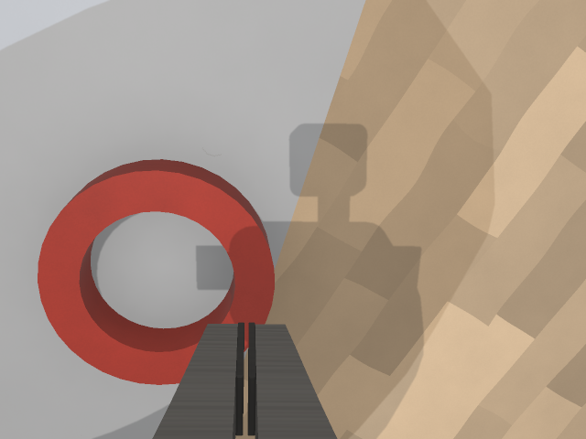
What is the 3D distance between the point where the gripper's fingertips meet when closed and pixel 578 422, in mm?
328

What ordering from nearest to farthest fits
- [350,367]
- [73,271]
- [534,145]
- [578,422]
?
[73,271] < [534,145] < [350,367] < [578,422]

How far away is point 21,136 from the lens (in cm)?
26.1

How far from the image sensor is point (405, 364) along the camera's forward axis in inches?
12.93

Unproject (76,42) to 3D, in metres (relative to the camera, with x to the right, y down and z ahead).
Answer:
(-0.100, -0.082, 0.250)

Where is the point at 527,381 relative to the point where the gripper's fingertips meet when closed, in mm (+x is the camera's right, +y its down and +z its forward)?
(150, 73, 236)

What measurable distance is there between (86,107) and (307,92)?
0.351ft

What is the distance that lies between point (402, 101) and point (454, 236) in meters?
0.080

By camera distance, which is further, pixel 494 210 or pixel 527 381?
pixel 527 381

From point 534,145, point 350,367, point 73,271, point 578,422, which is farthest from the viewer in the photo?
point 578,422

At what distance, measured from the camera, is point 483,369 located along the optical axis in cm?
33.6

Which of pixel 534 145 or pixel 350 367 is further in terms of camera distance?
pixel 350 367

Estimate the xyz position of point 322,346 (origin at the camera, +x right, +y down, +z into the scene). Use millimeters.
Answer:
(17, 73, 318)

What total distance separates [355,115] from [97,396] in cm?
21.3

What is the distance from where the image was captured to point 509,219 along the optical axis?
30.6cm

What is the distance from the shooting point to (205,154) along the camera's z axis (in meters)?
0.274

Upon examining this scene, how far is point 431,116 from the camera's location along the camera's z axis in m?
0.283

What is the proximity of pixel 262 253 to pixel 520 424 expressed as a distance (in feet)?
0.683

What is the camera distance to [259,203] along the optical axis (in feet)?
0.938

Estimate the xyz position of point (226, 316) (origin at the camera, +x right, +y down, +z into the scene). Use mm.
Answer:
(-34, 49, 278)

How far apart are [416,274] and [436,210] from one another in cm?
3.8

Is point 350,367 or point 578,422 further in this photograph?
point 578,422

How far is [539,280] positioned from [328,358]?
5.00 inches

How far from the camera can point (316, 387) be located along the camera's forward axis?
12.86 inches

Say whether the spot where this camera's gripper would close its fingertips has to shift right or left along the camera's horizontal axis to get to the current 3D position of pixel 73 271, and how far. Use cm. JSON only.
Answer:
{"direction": "left", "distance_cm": 9.7}

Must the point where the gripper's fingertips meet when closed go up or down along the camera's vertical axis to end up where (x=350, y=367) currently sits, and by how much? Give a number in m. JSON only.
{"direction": "down", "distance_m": 0.061}

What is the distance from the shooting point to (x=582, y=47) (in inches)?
11.05
